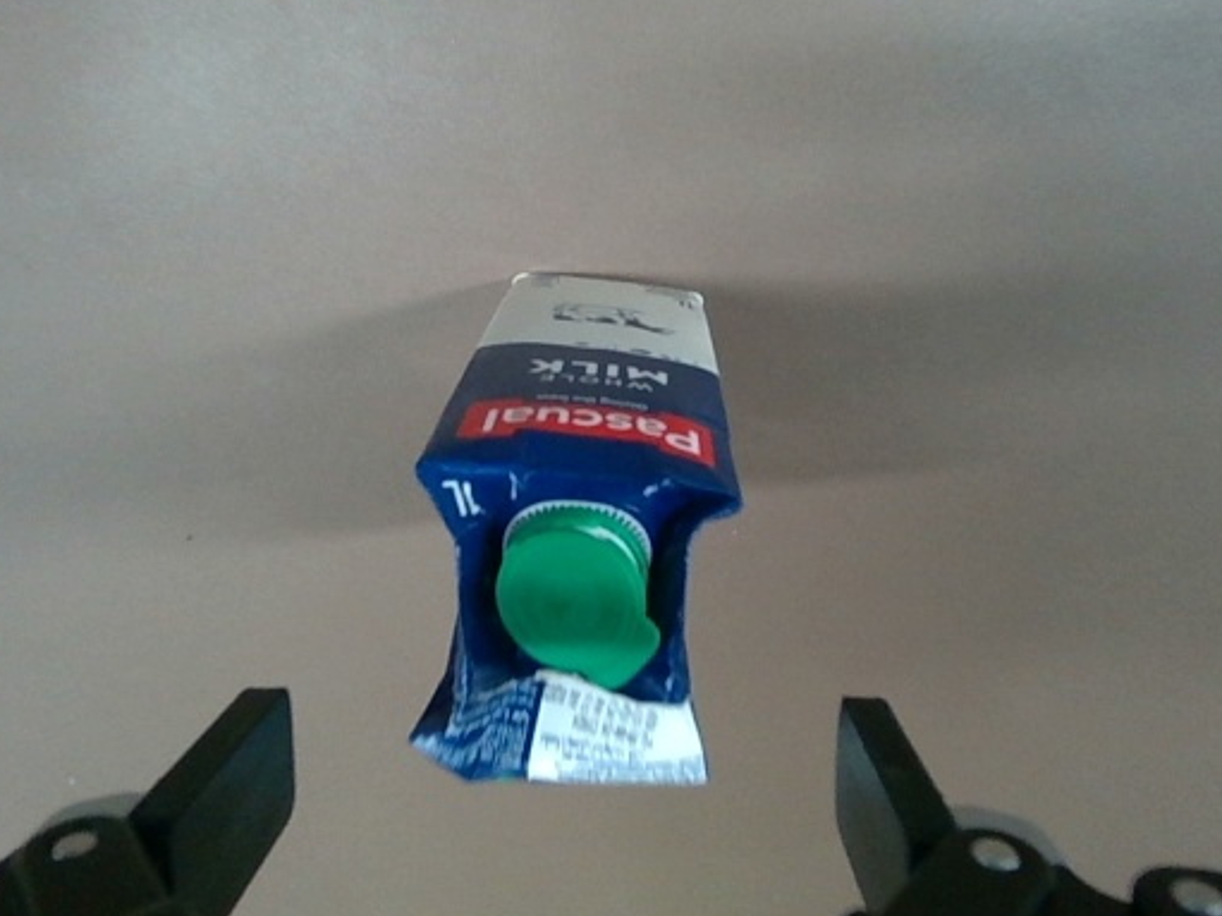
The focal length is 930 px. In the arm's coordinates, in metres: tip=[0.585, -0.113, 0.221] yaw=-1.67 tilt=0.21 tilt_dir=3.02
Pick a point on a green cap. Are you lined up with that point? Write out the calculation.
Green cap: at (570, 589)
Going straight down, the gripper lands at: (572, 679)
Error right in the image ≈ 0.000 m
Error up in the image ≈ 0.020 m
Image right, in the arm's axes = (cos(yaw), sin(yaw)) = (cos(-1.67), sin(-1.67)) = (-0.099, -0.995)
Image up, in the arm's axes = (-sin(yaw), cos(yaw)) = (0.995, -0.099)
Move = error right * image right + error up * image up = 0.000 * (-0.099, -0.995) + 0.020 * (0.995, -0.099) = (0.020, -0.002) m
Goal = tip + move = (0.585, -0.113) + (0.020, -0.002) = (0.605, -0.115) m
Distance to move = sqrt(0.020^2 + (-0.002)^2) = 0.02010 m
Lined up (within 0.02 m)? 0.02010 >= 0.02, so no
